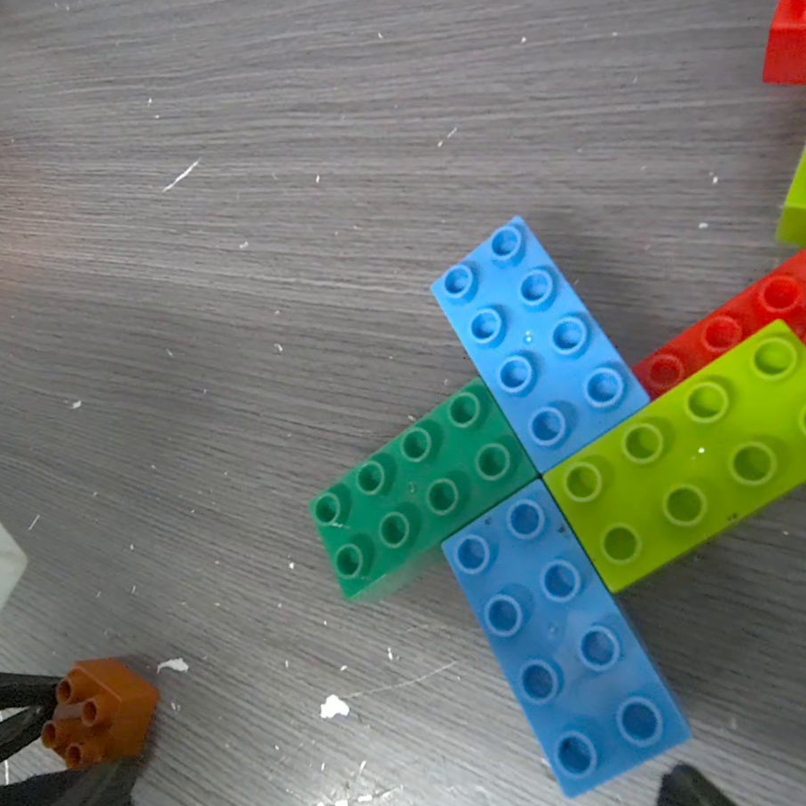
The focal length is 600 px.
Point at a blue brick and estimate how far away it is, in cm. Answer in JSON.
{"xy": [596, 701], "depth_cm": 13.6}
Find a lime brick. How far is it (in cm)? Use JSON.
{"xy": [762, 420], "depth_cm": 13.4}
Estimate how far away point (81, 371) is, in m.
0.303
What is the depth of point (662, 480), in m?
0.140
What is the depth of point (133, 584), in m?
0.259
